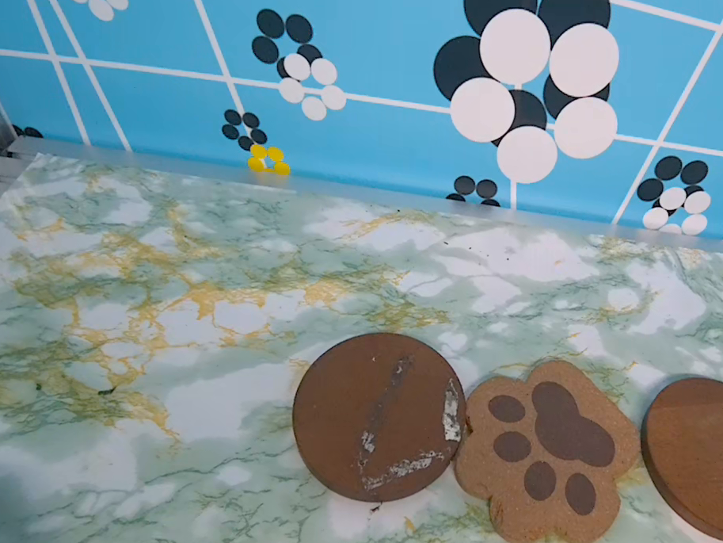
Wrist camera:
Camera-to-spot at column 282, row 327 range? Use a full sentence. The z-distance from the camera to the spot at column 282, row 327 is 0.414 metres.
Camera-to-spot at column 342, row 518 range? Use a full sentence. The z-distance from the camera to the spot at column 342, row 518 is 0.320 metres.
Camera-to-spot at column 635, row 202 range? Use a full sentence. The z-distance from the camera to the spot at column 635, row 202 is 0.489 metres.
Camera-to-spot at column 107, row 51 range? Use a full sentence. The z-distance from the camera to the spot at column 107, row 51 is 0.505 metres.
Camera-to-spot at column 386, row 426 range? Use a full sentence. The z-distance from the camera to the spot at column 386, row 426 is 0.344 metres.
Camera-to-spot at column 374, row 26 range? Use a full sentence. The z-distance from the camera to the spot at column 374, row 26 is 0.439 metres.
Quick sanity check: the spot at column 686, row 131 more than 0.2 metres out from the camera? Return a boolean. true
